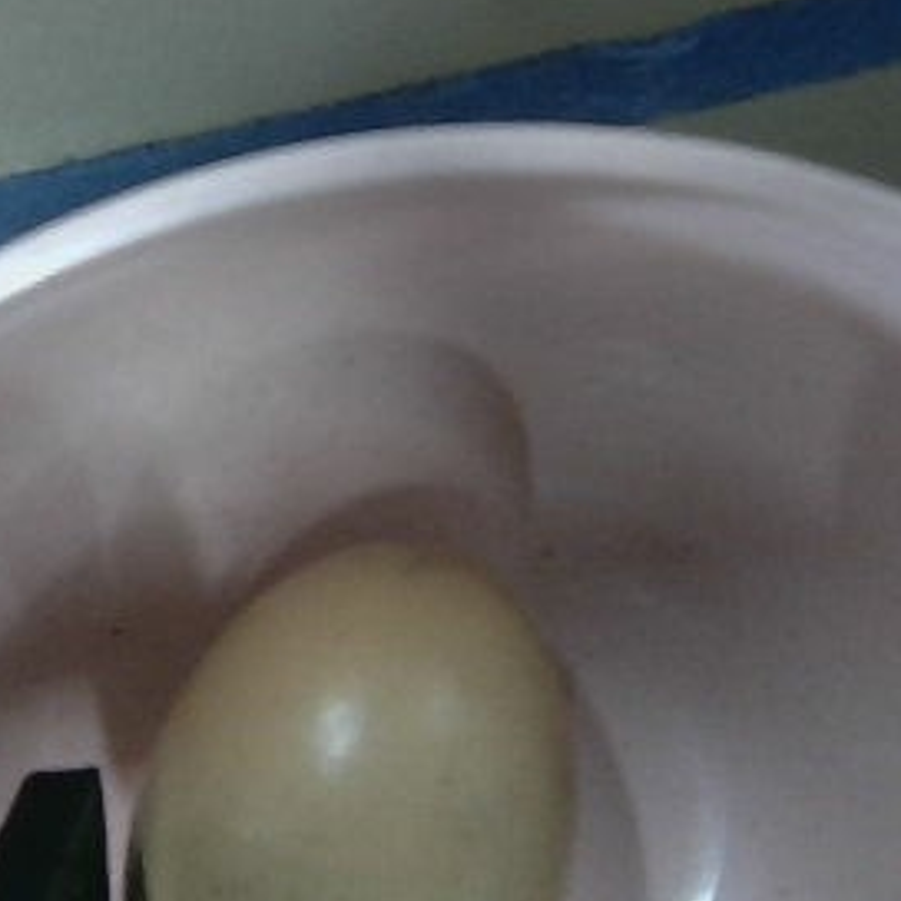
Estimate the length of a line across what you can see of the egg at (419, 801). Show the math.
Actual span ≈ 4.2 cm
Opposite edges: (140, 801), (574, 801)
Span in pixels = 574 - 140 = 434 px
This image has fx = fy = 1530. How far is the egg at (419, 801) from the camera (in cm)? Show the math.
Depth = focal length * actual span / span in pixels = 1530 * 4.2 / 434 = 14.8 cm
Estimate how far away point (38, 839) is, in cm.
13.3
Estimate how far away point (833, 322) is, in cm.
15.0
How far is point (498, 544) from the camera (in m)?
0.17
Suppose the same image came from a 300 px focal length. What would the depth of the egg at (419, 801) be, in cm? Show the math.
Depth = focal length * actual span / span in pixels = 300 * 4.2 / 434 = 2.9 cm
